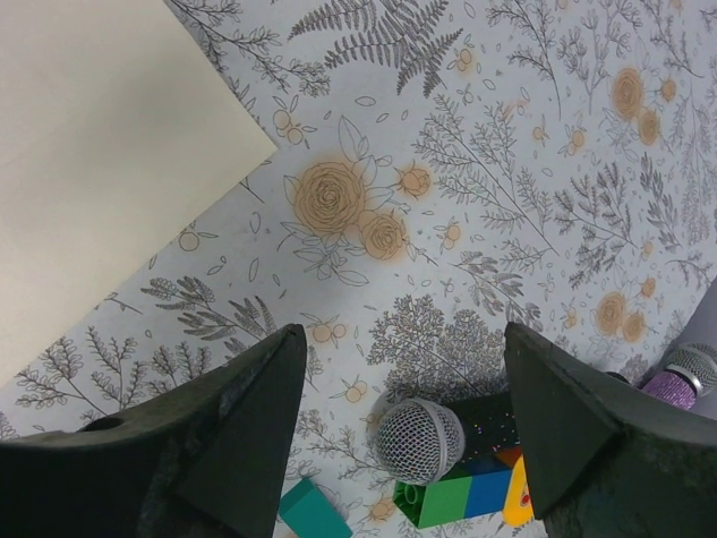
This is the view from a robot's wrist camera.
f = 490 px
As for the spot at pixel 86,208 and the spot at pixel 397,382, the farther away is the spot at pixel 397,382.
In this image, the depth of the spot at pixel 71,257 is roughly 228 millimeters.
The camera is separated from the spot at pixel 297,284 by 276 millimeters.
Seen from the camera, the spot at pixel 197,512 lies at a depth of 77 millimeters.
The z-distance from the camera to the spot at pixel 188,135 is 240 millimeters.
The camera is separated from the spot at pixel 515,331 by 134 millimeters.
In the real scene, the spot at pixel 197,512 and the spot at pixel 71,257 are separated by 187 millimeters, point to point.
